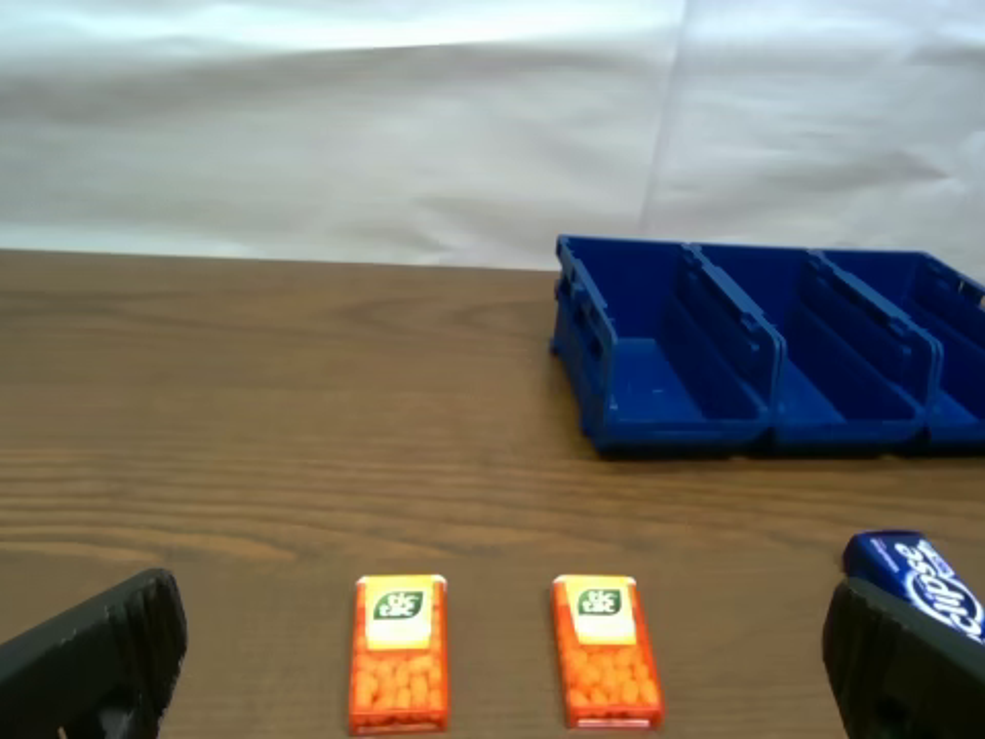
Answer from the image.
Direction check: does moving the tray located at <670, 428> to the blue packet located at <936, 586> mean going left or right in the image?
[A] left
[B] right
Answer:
B
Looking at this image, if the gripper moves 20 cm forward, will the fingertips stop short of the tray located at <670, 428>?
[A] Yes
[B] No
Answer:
A
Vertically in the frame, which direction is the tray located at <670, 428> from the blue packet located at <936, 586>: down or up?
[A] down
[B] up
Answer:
B
